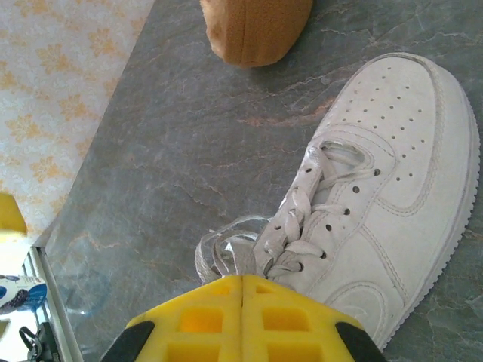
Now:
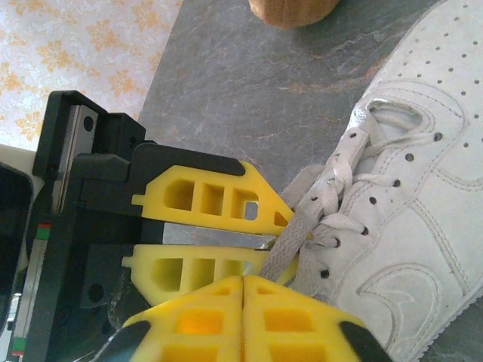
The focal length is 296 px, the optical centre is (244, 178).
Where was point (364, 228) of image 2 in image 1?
[323, 253]
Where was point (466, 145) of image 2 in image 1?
[398, 179]
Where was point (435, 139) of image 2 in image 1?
[375, 174]
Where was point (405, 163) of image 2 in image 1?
[353, 194]
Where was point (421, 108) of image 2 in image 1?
[363, 149]
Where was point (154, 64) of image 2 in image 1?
[108, 90]
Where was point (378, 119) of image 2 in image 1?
[329, 156]
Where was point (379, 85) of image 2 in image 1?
[328, 127]
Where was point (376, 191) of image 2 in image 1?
[330, 219]
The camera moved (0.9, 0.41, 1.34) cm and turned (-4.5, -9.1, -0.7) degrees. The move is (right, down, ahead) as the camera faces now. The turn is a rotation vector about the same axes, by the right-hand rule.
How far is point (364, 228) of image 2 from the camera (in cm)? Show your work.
Match in image 1: (323, 253)
Lens distortion: small
With the camera's turn undone = (323, 253) rotated by (4.5, 9.1, 0.7) degrees = (373, 233)
Disparity in x = 373 - 364 = 9 px, too small to triangulate
Estimated depth ≈ 12.8 cm
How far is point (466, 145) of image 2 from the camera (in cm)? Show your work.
Match in image 1: (398, 179)
Lens distortion: small
With the camera's turn undone = (398, 179) rotated by (4.5, 9.1, 0.7) degrees = (464, 157)
Disparity in y = 157 - 145 = 12 px
Pixels from centre = 157 - 178 = -21 px
Depth = (focal length × move down - pixels from centre × move ahead) / disparity = (296 × 0.41 - (-21) × 1.34) / 12 = (121.36 - (-28.14)) / 12 = 149.5 / 12 = 12.5 cm
